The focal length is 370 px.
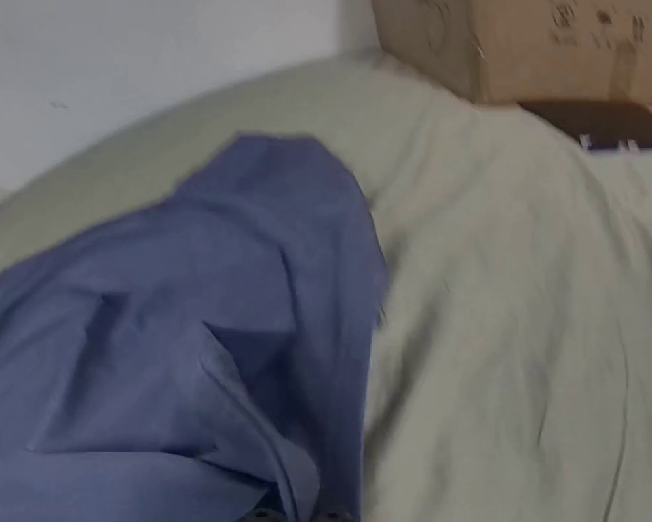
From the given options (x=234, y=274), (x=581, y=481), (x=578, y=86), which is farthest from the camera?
(x=578, y=86)

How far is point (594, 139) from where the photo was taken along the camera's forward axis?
1.228ft

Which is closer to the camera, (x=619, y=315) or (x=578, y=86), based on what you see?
(x=619, y=315)

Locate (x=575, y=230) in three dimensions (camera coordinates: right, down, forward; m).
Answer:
(0.201, -0.034, 0.263)

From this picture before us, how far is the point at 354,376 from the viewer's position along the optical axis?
0.198 meters

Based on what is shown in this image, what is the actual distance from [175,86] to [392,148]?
32.13 inches

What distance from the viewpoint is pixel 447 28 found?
0.502 m

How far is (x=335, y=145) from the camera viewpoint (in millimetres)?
450

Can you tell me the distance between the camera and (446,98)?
0.534 metres

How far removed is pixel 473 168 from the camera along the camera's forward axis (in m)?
0.353

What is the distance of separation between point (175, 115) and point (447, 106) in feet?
2.115

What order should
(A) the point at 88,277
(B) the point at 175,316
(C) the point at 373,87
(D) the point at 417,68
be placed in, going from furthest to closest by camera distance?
(D) the point at 417,68, (C) the point at 373,87, (A) the point at 88,277, (B) the point at 175,316

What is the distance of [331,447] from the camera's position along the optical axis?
169mm

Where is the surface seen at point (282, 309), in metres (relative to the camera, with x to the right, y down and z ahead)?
(-0.029, 0.032, 0.245)

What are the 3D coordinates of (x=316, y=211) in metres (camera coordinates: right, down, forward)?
(-0.008, -0.042, 0.317)

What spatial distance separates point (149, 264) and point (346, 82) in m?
0.543

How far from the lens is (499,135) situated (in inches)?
15.95

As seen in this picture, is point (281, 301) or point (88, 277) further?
point (88, 277)

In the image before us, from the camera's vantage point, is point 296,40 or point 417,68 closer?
point 417,68

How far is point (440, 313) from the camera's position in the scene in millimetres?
228

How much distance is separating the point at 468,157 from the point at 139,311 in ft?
1.139

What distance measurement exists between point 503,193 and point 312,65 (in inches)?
30.29

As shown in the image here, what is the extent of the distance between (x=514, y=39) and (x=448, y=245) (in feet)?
1.250
